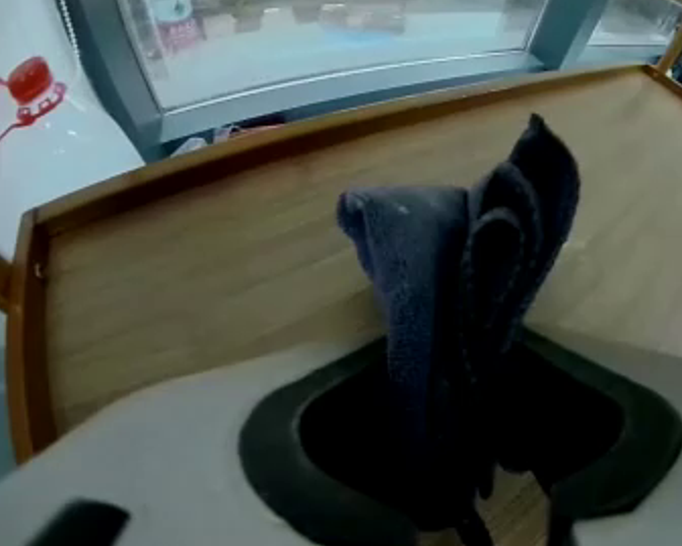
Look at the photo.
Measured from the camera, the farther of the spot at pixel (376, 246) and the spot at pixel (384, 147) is the spot at pixel (384, 147).
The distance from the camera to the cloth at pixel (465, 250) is 8 cm.
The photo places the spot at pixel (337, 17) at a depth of 49 cm.
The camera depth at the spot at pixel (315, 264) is 15 cm.
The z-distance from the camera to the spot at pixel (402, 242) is 8 cm.
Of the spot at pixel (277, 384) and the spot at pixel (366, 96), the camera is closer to the spot at pixel (277, 384).
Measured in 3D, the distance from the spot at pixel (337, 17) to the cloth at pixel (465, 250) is 64 cm.
